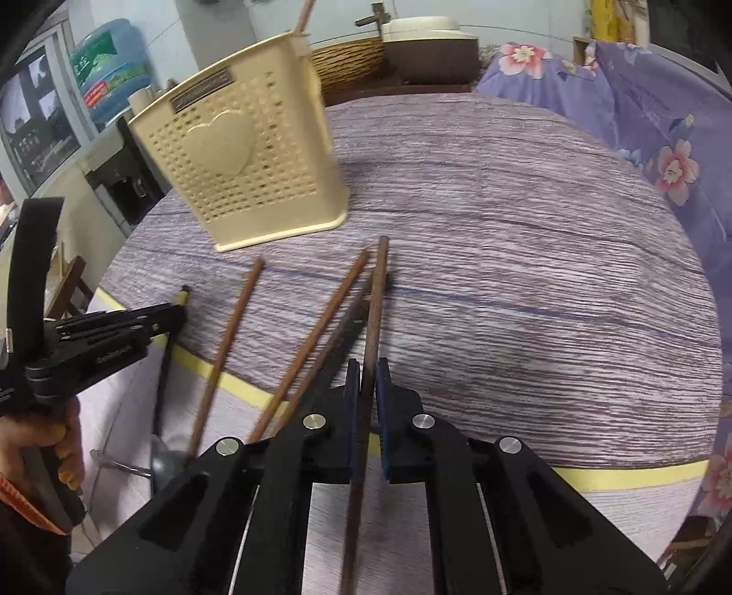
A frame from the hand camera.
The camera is 136 mm above the work surface.
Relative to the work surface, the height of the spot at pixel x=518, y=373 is 0 mm.
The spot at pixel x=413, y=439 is 56 mm above the work surface.
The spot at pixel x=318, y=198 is 28 mm above the work surface.
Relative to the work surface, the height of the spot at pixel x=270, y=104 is 111 mm.
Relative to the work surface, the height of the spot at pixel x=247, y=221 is 24 mm.
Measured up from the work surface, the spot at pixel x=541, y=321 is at 0 mm.
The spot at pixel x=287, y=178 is 51 mm above the work surface.
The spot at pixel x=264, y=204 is 36 mm above the work surface.
